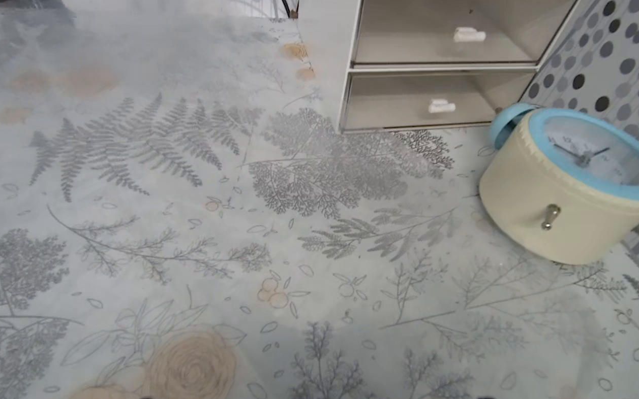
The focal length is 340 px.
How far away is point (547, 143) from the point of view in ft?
0.640

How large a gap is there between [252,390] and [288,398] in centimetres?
1.6

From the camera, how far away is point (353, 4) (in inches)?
8.31

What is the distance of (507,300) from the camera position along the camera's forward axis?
193 mm

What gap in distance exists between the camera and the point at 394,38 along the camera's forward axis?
0.227 meters

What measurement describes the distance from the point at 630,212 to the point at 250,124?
0.238 metres

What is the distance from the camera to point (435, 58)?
0.243m

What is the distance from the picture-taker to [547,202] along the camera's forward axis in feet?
0.626

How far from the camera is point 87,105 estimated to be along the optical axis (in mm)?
257

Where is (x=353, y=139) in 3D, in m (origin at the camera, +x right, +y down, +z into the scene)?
(0.026, -0.042, 0.267)

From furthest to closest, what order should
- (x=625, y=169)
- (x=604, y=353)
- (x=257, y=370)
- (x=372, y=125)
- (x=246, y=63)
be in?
1. (x=246, y=63)
2. (x=372, y=125)
3. (x=625, y=169)
4. (x=604, y=353)
5. (x=257, y=370)

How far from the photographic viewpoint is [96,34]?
1.052 feet

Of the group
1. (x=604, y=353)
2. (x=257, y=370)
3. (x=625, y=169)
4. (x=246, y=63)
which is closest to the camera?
(x=257, y=370)

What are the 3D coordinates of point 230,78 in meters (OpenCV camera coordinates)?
(-0.077, -0.096, 0.300)

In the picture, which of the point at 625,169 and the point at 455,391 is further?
the point at 625,169

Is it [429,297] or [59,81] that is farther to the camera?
[59,81]

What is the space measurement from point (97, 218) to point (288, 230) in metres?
0.110

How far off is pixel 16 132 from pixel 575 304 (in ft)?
1.204

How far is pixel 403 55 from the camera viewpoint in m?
0.236

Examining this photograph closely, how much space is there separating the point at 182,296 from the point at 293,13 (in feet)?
1.156

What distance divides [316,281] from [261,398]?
6.1 centimetres

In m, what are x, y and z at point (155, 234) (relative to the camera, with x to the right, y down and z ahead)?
(-0.093, 0.019, 0.193)

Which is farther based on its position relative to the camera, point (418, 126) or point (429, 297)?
point (418, 126)
